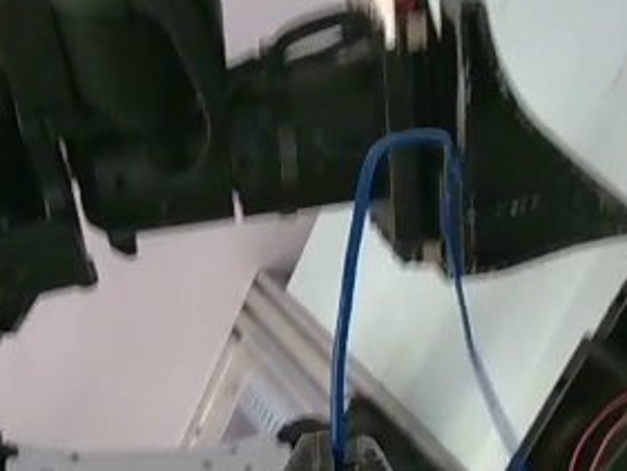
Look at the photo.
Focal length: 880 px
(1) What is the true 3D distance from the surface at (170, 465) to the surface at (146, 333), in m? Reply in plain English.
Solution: The surface at (170, 465) and the surface at (146, 333) sit about 0.360 m from each other.
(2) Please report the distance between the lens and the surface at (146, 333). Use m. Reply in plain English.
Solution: The surface at (146, 333) has a depth from the camera of 0.904 m.
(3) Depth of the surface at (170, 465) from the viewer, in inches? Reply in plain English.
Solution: In this image, the depth of the surface at (170, 465) is roughly 21.9 in.
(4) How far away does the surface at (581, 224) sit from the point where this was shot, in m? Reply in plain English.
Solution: The camera sees the surface at (581, 224) at a depth of 0.343 m.
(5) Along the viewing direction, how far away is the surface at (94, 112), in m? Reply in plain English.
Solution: The camera is separated from the surface at (94, 112) by 0.287 m.
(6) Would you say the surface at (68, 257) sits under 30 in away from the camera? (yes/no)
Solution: yes
